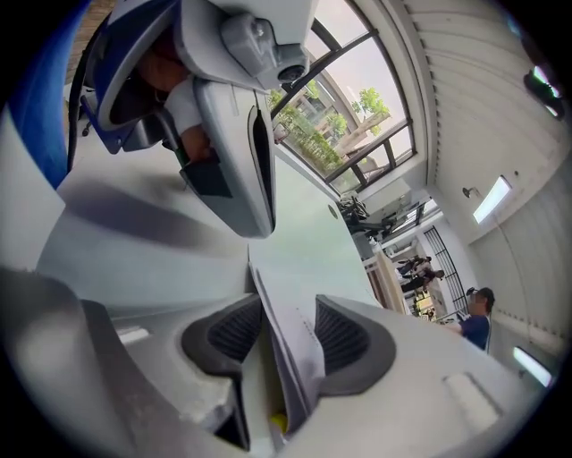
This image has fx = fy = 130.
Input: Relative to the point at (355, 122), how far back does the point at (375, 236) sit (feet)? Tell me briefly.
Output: About 7.2 feet.
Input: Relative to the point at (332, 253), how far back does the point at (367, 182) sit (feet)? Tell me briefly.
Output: About 8.4 feet.
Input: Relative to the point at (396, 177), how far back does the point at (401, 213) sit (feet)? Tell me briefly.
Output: About 1.7 feet.
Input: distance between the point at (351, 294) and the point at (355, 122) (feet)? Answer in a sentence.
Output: That's roughly 8.7 feet.
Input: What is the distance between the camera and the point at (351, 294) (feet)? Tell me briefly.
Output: 0.8 feet.
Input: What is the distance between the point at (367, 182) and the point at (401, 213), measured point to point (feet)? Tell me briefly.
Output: Somewhere around 4.3 feet.
